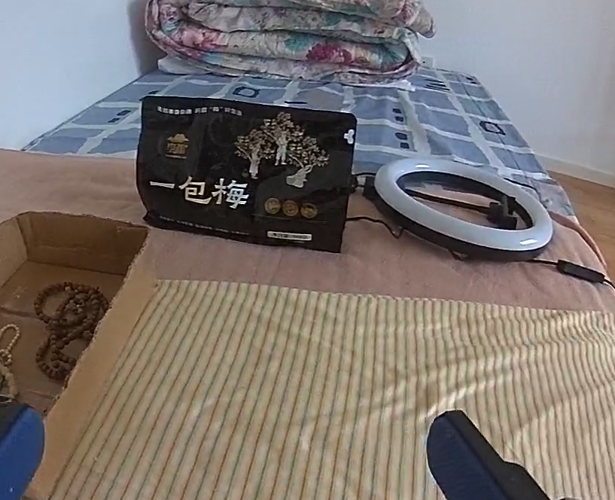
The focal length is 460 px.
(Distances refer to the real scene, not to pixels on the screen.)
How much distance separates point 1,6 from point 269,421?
0.818m

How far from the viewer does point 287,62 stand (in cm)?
115.5

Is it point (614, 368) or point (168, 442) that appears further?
point (614, 368)

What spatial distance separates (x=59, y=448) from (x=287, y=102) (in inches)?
34.07

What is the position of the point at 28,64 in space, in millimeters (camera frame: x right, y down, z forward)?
(-526, -375, 731)

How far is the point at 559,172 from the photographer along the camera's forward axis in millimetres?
1697

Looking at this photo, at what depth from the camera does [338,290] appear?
45.7cm

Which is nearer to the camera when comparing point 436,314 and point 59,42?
point 436,314

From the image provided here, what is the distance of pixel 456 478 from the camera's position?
0.094 meters

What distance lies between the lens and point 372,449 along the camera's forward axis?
0.308 metres

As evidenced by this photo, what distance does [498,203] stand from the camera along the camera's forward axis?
603mm

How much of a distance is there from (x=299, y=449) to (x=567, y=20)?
69.08 inches

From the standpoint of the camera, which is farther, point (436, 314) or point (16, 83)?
point (16, 83)

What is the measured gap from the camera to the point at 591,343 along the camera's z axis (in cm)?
40.2

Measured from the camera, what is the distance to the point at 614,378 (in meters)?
0.368

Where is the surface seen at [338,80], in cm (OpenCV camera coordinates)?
(9.1, -44.3, 116.7)

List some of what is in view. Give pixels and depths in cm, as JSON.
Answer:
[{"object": "bare striped cloth", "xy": [302, 425], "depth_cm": 32.0}]

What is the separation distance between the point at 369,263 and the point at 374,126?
0.497 meters
